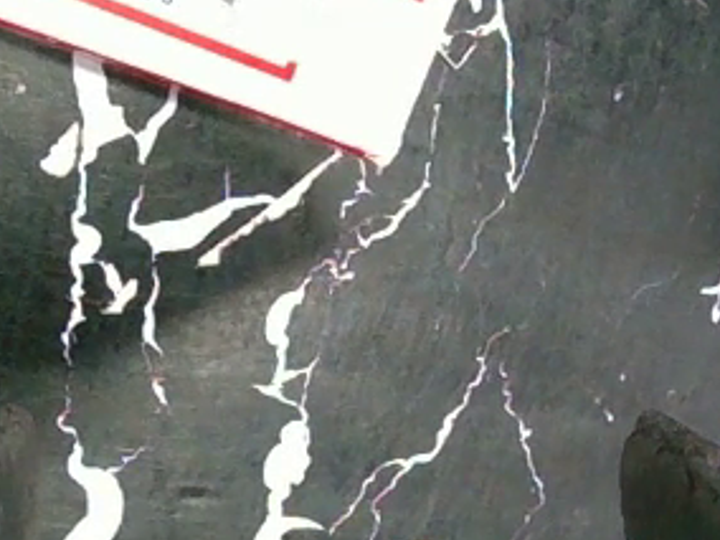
d_depth(the point at (305, 206), the point at (683, 460)) = 5cm
the point at (168, 310) depth = 17cm
which farther the point at (112, 528) vs the point at (571, 216) = the point at (571, 216)
depth to the point at (693, 87) = 21cm
